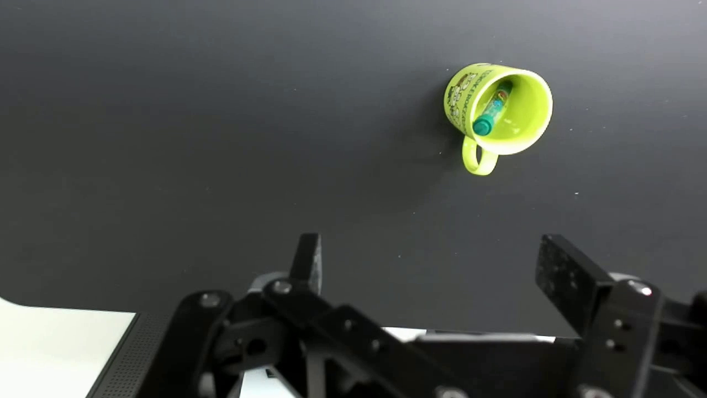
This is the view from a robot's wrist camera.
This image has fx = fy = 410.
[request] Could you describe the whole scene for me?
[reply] A dark, mostly empty surface fills most of the view, with a lime-green mug tipped over toward the upper right. A small item with a teal cap rests inside the mug. The black jaws of a gripper reach in from the bottom, and some white areas show along the lower edge.
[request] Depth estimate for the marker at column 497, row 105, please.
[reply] Estimated at 0.422 meters.
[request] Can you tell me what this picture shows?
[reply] A lime-green mug lies on its side on a dark surface with a teal-capped, marker-like item inside it, seen past a black robotic gripper.
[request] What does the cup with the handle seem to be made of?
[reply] Glazed ceramic
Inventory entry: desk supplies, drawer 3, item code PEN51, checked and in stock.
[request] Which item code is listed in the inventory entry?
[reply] The item code listed is PEN51.
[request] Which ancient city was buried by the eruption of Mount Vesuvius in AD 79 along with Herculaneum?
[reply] Pompeii
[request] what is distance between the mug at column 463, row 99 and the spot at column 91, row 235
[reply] Approximately 0.483 meters.
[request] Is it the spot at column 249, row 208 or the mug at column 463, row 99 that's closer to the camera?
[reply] The mug at column 463, row 99 is the nearer one.
